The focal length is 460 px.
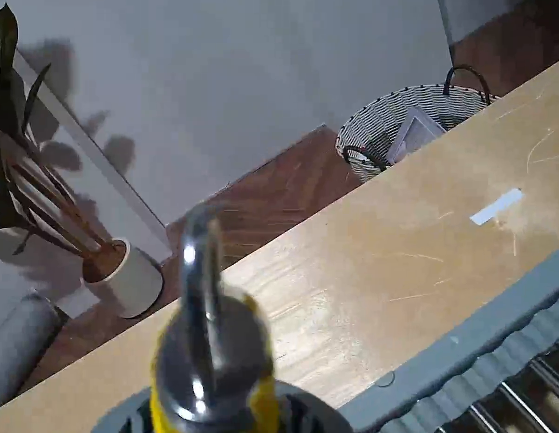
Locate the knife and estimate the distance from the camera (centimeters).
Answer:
(210, 410), 7.2 centimeters

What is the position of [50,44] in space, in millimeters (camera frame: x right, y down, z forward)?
(-732, -570, 1385)

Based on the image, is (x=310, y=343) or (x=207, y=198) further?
(x=207, y=198)

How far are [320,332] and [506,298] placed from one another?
15.9 cm

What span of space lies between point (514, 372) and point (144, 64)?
157.2cm

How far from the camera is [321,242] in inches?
15.73

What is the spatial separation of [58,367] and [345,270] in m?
1.525

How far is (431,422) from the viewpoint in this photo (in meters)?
0.186

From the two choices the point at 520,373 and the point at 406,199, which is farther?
the point at 406,199

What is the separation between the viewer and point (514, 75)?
5.347ft

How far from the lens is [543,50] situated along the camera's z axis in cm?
166.1

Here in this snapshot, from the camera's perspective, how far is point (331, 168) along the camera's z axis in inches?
67.10

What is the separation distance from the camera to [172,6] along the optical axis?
1.467 metres

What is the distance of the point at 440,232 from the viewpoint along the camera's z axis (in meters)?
0.358

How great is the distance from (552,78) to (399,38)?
1.322 meters

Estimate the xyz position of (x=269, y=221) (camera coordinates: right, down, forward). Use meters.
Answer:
(-0.029, 0.014, 1.648)

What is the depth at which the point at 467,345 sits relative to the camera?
0.198m

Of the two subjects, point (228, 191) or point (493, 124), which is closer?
point (493, 124)
